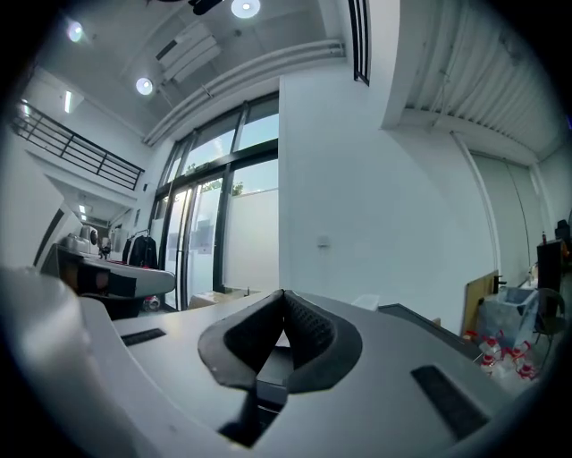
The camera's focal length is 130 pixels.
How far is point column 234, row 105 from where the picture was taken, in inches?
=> roughly 97.2 inches
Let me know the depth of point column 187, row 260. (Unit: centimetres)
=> roughly 185.6 centimetres
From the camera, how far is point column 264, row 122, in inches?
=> roughly 81.3 inches
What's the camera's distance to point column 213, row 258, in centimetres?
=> roughly 170.1 centimetres
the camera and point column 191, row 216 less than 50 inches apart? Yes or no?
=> no
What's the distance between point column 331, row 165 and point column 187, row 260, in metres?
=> roughly 2.382 metres
